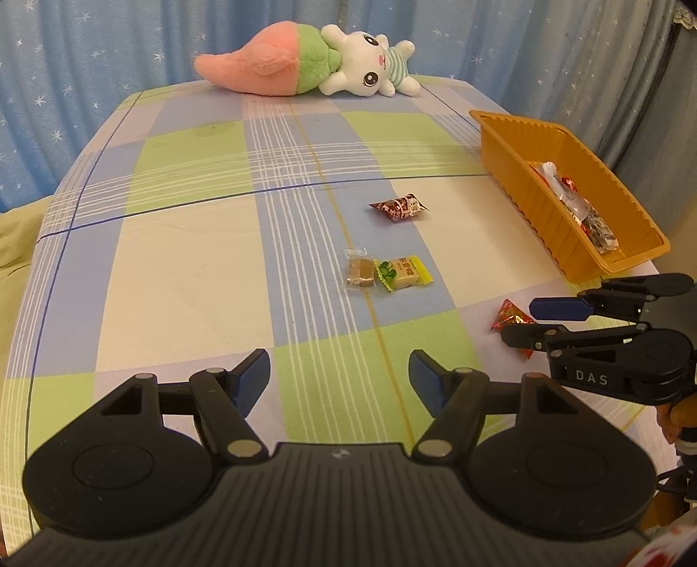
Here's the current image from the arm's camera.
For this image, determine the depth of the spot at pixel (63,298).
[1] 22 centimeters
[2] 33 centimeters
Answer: 1
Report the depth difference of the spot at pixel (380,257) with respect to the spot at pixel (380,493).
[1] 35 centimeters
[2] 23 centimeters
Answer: 2
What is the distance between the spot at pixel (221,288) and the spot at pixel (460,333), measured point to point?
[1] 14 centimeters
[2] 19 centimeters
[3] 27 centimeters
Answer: 2
